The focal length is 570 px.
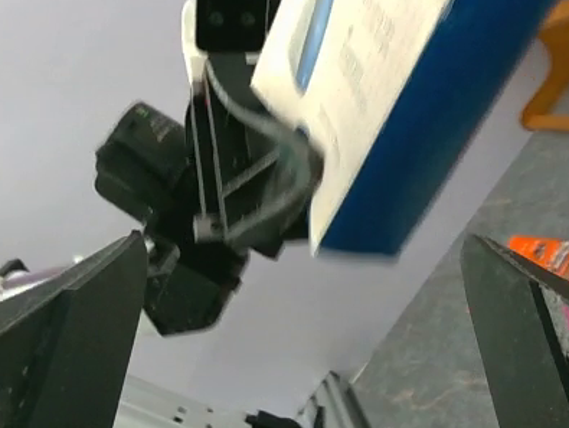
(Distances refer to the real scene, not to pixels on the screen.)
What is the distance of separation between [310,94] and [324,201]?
0.043m

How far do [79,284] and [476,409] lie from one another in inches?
19.91

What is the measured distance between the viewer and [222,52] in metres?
0.317

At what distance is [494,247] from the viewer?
0.421ft

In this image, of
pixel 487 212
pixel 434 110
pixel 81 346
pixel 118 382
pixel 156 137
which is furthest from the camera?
pixel 487 212

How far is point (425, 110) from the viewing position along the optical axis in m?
0.155

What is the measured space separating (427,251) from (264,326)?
269mm

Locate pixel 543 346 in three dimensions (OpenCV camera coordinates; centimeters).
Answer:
(4.6, 2.4, 10.0)

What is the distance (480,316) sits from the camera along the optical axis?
13.6 centimetres

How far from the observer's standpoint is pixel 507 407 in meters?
0.119

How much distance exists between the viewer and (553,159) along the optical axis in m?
0.688

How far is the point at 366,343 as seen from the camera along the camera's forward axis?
873mm

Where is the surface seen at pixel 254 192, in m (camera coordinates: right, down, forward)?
(-0.014, -0.010, 0.262)

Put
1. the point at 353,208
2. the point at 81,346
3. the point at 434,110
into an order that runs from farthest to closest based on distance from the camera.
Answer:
the point at 353,208 > the point at 434,110 > the point at 81,346

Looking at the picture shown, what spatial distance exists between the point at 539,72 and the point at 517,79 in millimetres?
34

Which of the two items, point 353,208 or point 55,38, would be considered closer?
point 353,208

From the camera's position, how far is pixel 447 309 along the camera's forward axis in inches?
27.30

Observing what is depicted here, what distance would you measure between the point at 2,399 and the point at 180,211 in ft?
0.946

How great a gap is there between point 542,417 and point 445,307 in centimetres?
62.3

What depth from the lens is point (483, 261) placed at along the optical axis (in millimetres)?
133

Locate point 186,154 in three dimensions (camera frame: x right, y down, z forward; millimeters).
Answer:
(-62, -38, 359)

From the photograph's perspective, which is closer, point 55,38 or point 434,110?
point 434,110

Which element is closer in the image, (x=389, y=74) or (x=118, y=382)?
(x=118, y=382)
